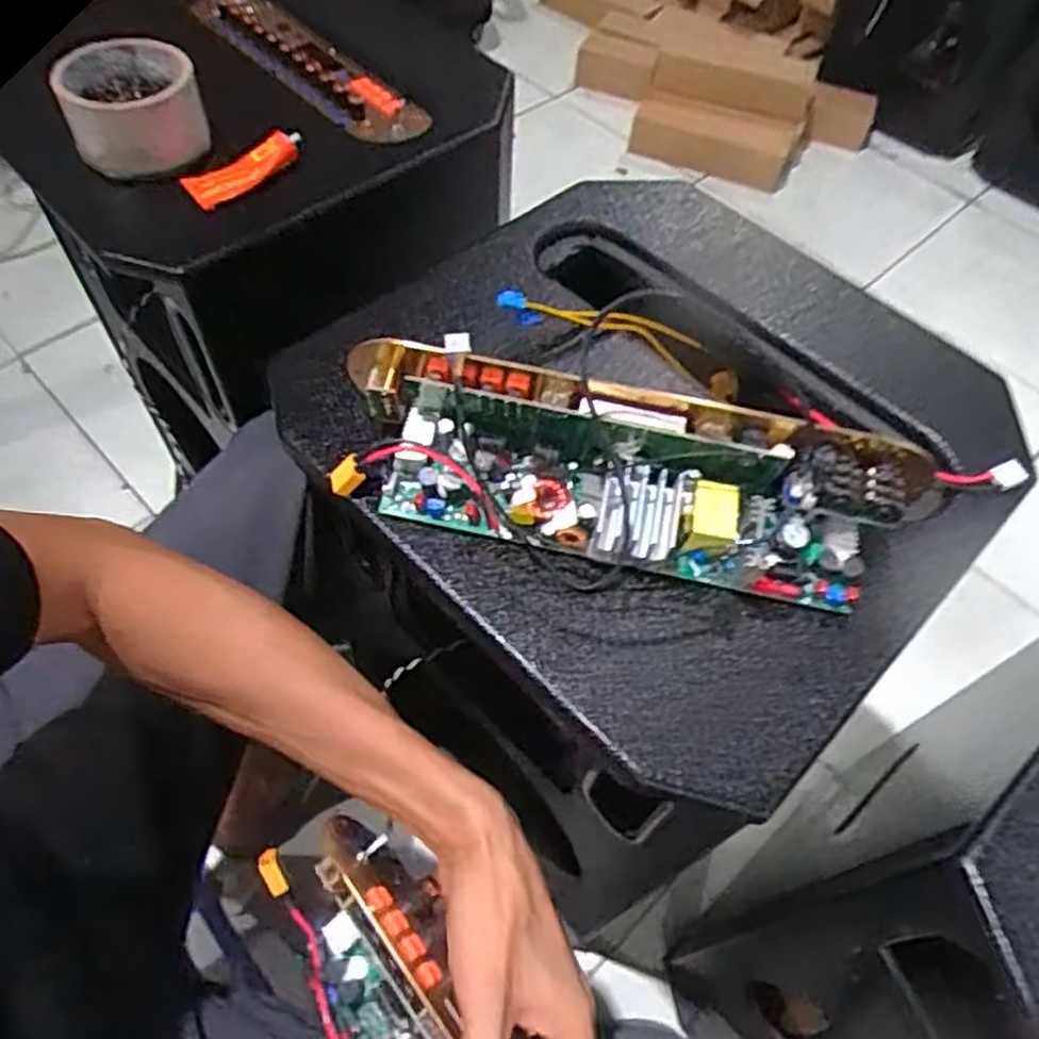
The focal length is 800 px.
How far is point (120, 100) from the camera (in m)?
0.524
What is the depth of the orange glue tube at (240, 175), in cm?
54.9
